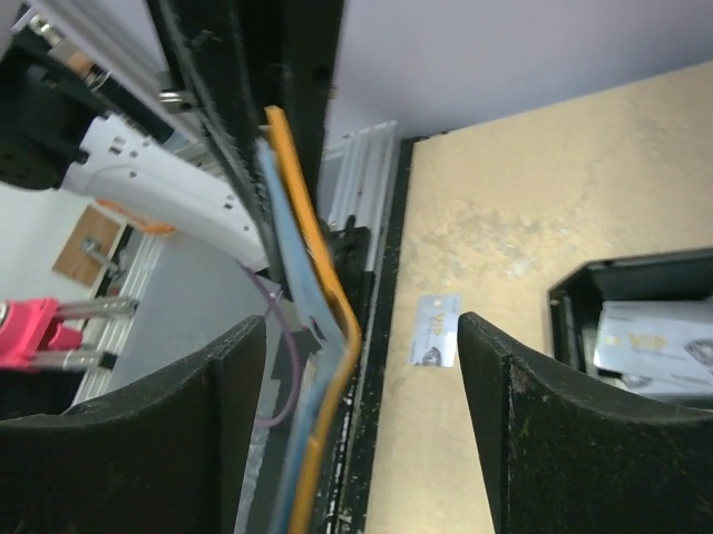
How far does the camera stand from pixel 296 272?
130mm

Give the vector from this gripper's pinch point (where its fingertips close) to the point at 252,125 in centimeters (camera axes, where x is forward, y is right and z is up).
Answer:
(0.7, -3.9, 6.9)

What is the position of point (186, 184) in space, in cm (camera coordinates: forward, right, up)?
(40.5, -16.5, 8.3)

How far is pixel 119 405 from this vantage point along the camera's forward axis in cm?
7.2

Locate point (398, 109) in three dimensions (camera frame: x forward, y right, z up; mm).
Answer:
(664, 52, 249)

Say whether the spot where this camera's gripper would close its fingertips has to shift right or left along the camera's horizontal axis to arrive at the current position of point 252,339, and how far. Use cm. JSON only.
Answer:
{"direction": "left", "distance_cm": 3.2}

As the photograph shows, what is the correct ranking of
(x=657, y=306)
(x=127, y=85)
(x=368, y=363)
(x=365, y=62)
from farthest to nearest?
(x=127, y=85), (x=365, y=62), (x=368, y=363), (x=657, y=306)

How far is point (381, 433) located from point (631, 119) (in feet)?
1.479

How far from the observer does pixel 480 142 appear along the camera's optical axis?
591mm

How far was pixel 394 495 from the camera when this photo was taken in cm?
43.6

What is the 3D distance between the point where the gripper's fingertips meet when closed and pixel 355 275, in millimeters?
433

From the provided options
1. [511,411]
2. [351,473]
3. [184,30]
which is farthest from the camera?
[351,473]

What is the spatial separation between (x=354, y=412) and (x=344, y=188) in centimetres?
34.2

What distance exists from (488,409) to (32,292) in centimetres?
281.0

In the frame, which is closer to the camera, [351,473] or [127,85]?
[351,473]

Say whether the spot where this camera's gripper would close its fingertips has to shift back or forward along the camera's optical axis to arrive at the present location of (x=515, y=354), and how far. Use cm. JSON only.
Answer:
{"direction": "back", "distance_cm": 4.8}

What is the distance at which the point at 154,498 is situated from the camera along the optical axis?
71 millimetres

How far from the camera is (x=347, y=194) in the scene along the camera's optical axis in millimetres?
670

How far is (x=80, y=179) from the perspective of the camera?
14.61 inches

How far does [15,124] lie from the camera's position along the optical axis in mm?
337

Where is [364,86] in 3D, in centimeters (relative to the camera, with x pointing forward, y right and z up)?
(63.7, 0.1, 27.3)

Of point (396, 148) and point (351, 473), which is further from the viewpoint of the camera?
point (396, 148)

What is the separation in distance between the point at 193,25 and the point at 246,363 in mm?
104

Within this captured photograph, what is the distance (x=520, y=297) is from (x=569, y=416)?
1.369ft

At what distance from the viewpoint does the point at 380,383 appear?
502mm

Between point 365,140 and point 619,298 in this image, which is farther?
point 365,140

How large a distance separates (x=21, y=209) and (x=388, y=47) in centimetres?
247.0
